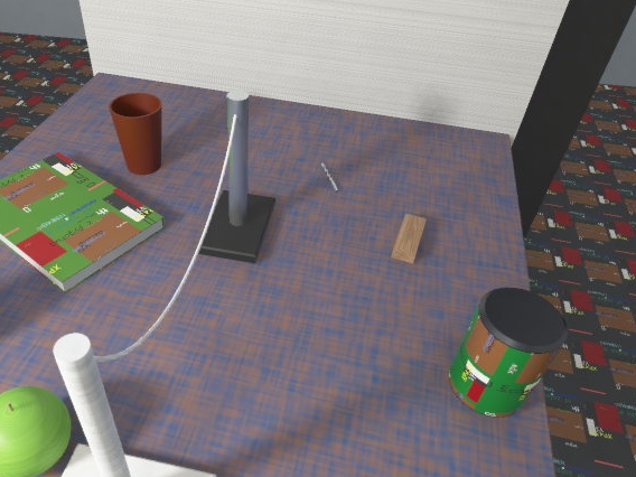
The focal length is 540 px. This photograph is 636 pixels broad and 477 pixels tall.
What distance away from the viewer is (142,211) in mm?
688

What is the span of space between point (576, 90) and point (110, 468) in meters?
1.71

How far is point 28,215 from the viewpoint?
26.00 inches

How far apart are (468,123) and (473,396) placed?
0.56 m

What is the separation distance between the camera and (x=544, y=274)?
202.2 centimetres

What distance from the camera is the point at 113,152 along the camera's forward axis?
812 mm

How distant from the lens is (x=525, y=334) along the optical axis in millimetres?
477

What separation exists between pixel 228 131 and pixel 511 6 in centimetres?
48.7

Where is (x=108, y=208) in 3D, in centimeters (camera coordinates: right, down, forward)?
(-27.3, -3.9, 68.5)

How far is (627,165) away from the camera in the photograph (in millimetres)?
2629

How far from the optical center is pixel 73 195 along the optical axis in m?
0.70

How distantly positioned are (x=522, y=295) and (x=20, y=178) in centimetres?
64.1

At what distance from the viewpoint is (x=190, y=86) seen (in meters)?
0.99

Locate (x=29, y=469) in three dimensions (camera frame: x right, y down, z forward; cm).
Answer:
(-23.0, 18.5, 41.0)
